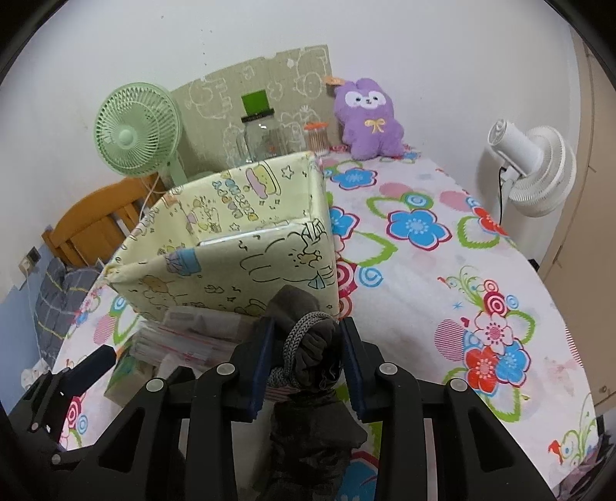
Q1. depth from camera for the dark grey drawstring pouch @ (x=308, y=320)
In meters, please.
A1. 0.109 meters

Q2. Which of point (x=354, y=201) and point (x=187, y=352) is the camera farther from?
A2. Point (x=354, y=201)

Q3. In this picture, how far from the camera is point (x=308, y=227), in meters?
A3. 0.133 meters

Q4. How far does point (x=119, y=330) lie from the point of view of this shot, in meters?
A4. 0.238 meters

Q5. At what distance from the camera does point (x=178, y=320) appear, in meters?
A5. 0.158 meters

